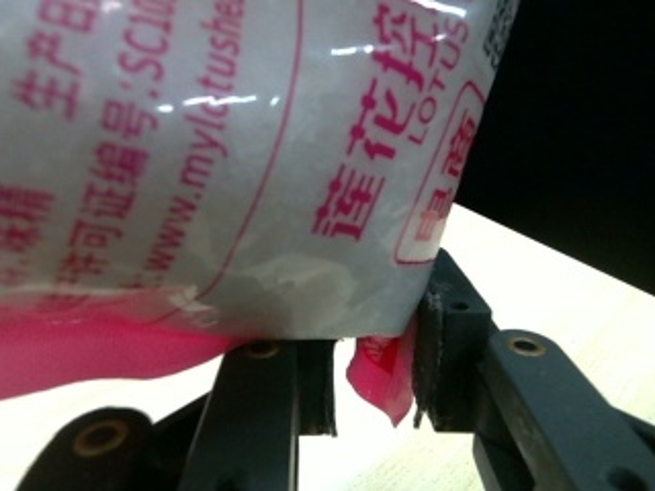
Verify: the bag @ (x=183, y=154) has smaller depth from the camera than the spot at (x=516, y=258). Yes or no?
Yes
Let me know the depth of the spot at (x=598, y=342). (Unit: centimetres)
24.2 centimetres
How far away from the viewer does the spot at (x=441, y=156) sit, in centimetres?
6.4 centimetres
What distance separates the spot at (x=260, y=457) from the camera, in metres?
0.051 metres
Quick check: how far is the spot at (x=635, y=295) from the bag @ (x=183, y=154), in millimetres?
337 millimetres
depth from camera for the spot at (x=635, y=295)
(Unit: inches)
11.7 inches
